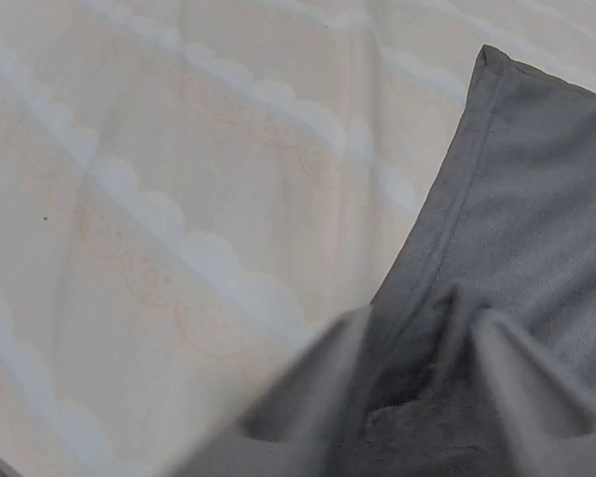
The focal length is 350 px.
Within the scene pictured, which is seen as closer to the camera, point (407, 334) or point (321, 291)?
point (407, 334)

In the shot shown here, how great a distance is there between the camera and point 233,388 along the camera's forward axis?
0.12 m

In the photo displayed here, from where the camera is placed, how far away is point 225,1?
205mm

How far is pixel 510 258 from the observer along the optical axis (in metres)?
0.12

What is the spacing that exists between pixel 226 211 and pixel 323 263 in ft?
0.14

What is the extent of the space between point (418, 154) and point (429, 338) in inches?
3.30

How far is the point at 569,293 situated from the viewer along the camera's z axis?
4.41 inches

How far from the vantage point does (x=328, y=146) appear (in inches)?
5.98

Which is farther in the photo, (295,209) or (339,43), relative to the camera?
(339,43)

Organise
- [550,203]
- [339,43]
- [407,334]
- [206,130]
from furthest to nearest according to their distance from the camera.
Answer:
[339,43] > [206,130] > [550,203] > [407,334]

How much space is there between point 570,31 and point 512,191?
19.7 cm

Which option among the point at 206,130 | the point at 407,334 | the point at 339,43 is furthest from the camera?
the point at 339,43

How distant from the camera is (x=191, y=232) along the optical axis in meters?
0.14

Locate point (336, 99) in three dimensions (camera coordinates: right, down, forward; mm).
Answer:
(16, -67, 162)

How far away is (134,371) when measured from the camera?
0.399ft

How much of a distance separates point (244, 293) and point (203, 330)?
1.9cm

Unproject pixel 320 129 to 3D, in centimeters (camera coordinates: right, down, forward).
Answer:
(0.9, -4.9, 15.6)

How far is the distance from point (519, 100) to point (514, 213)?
7.5cm

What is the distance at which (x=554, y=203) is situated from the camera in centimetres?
12.7

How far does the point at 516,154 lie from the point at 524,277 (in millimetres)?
63

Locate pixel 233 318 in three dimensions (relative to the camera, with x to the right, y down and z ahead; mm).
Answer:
(-22, 28, 127)

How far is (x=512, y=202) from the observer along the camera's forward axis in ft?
0.43

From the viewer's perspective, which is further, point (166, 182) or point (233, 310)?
point (166, 182)
